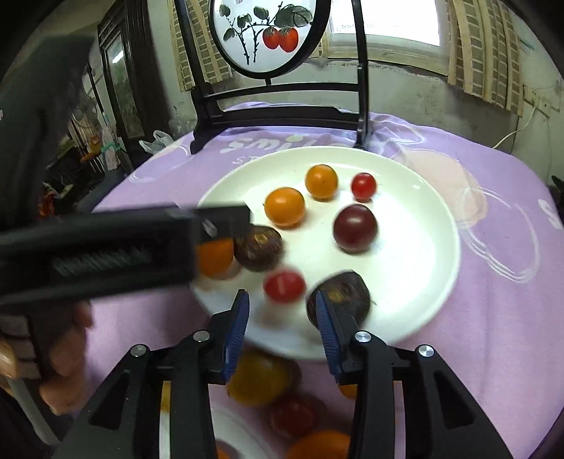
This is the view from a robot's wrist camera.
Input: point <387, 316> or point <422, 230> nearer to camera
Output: Point <387, 316> is in front.
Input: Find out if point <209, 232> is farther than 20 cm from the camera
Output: Nope.
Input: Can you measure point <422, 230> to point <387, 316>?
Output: Estimated: 10.1 cm.
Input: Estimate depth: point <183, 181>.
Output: Looks like 33.0 cm.
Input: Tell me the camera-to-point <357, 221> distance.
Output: I'd estimate 16.3 cm.
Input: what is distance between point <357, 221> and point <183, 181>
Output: Best guess: 29.4 cm.
